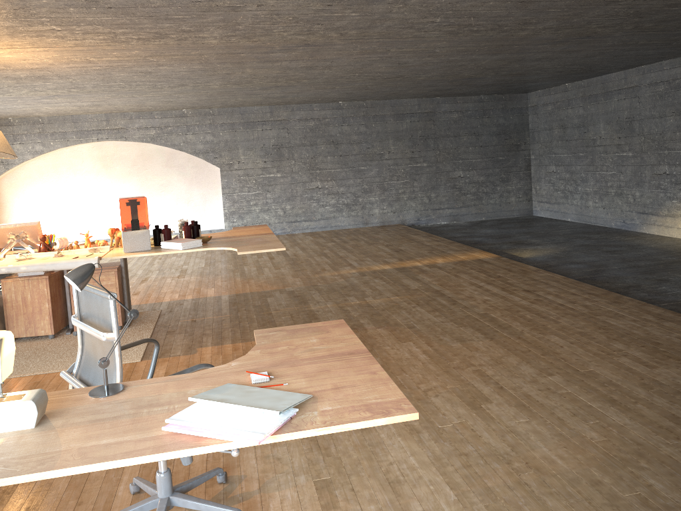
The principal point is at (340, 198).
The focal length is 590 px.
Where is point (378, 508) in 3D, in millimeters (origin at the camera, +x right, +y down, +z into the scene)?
(154, 1248, 2362)

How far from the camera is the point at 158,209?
37.2ft

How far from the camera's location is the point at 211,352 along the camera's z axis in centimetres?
450

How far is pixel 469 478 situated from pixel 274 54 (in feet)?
14.9

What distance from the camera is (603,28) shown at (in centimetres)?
582

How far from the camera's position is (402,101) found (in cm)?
1185

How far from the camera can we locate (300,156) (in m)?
11.5

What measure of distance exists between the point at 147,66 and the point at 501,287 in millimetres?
4349

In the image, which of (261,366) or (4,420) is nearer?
(4,420)

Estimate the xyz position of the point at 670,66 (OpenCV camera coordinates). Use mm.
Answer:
(4770, -1909, 8479)

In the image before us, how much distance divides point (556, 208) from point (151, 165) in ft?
26.1

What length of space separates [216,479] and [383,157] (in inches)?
375

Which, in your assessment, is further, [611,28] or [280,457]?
[611,28]

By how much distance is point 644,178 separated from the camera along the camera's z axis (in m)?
9.18

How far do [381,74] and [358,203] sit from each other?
4.15 m

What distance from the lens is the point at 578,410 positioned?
10.2 ft

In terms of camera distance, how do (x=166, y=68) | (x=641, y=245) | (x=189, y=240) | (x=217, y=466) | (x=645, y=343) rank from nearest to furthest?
1. (x=217, y=466)
2. (x=645, y=343)
3. (x=189, y=240)
4. (x=166, y=68)
5. (x=641, y=245)

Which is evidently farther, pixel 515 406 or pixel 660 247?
pixel 660 247

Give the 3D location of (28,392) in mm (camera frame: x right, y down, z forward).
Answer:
(-879, 547, 1653)

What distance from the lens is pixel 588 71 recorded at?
927 centimetres

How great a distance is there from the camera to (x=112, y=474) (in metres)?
2.77

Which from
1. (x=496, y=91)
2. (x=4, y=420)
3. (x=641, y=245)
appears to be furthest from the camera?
(x=496, y=91)

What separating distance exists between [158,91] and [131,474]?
6.34 meters
